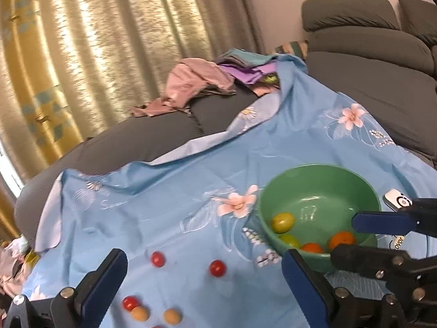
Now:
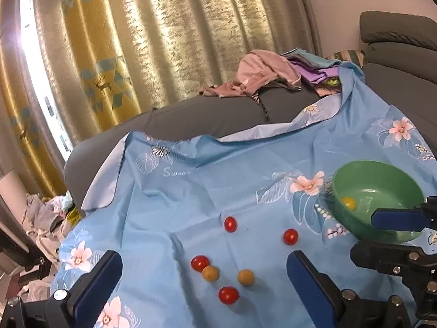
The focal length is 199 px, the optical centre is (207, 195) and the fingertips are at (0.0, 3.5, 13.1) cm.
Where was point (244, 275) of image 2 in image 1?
[170, 314]
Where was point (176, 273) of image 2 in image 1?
[109, 316]
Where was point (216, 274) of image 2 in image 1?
[145, 314]
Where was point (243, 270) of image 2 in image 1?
[170, 309]
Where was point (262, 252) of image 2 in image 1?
[190, 288]
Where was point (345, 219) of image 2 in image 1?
[276, 243]
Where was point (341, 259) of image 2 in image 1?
[273, 291]
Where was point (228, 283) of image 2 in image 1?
[157, 322]
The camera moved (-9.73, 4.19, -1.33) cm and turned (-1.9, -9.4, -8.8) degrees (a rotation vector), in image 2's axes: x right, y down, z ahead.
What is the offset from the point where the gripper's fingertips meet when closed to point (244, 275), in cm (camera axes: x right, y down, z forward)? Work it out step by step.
Same point in image 1: (170, 314)
Lens distortion: too large to triangulate
Depth by eye ≈ 27.9 cm
Right of the camera ≈ 5.7 cm
Down from the camera ≈ 12.0 cm
Offset = (right, down, depth) − fingertips = (5.7, 12.0, 27.9) − (0.0, 3.5, 13.1) = (5.7, 8.5, 14.8) cm
If I closed now, would that point be between the fingertips? no
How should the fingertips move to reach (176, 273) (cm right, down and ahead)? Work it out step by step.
Same point in image 1: (109, 316)
Lens distortion: too large to triangulate
Depth by eye ≈ 30.0 cm
Right of the camera ≈ -4.9 cm
Down from the camera ≈ 12.4 cm
Offset = (right, down, depth) − fingertips = (-4.9, 12.4, 30.0) − (0.0, 3.5, 13.1) = (-4.9, 8.9, 16.9) cm
If I closed now, would that point be between the fingertips? no
